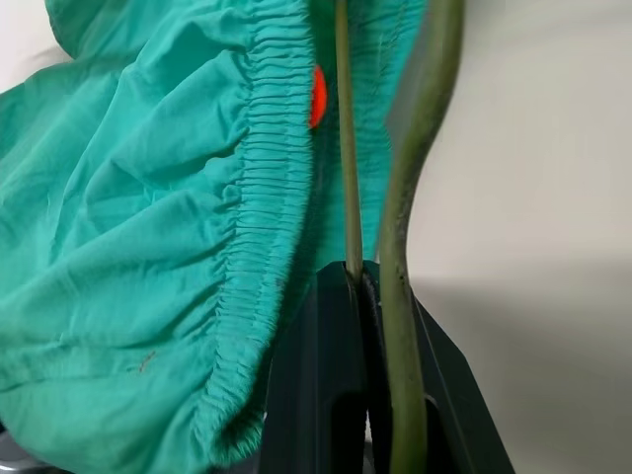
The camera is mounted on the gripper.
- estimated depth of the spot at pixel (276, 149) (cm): 10
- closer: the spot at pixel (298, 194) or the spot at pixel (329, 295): spot at pixel (329, 295)
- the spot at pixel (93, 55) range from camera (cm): 21
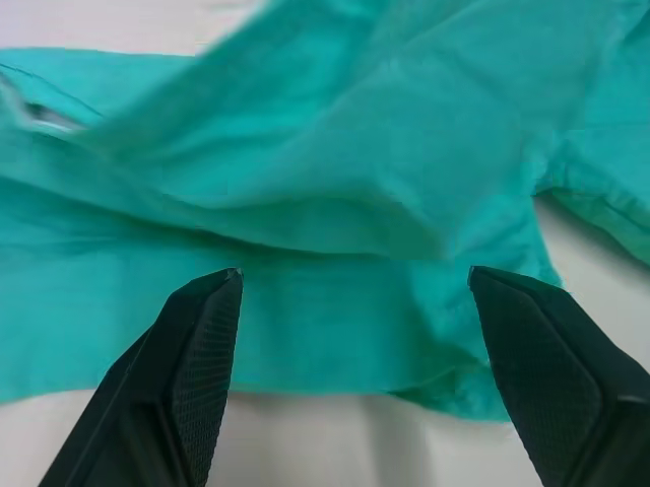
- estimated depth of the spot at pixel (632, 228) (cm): 16
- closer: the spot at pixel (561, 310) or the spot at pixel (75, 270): spot at pixel (561, 310)
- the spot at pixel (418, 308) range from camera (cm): 13
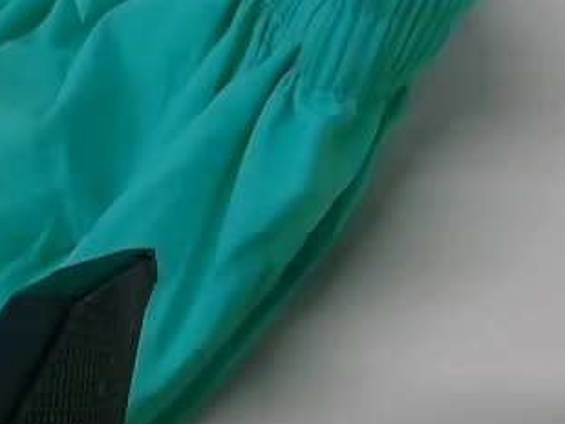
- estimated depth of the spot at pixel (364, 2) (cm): 12
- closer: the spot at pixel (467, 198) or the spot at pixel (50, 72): spot at pixel (467, 198)
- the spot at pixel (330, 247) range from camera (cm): 16
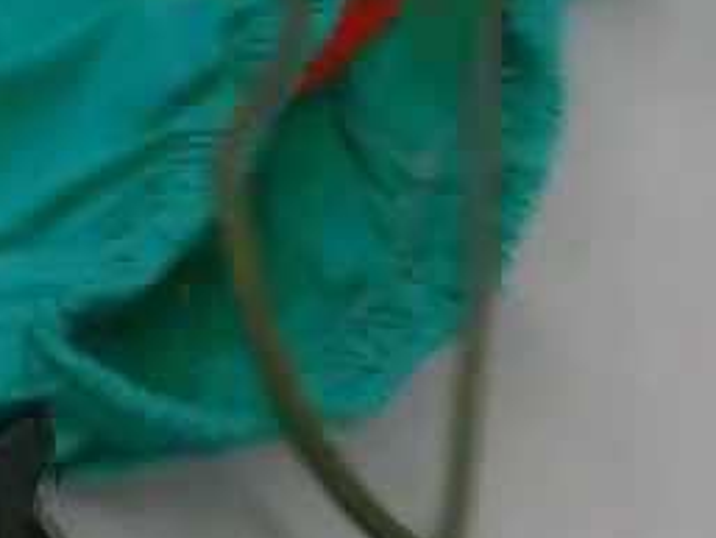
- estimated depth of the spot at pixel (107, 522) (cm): 19
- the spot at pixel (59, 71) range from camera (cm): 20
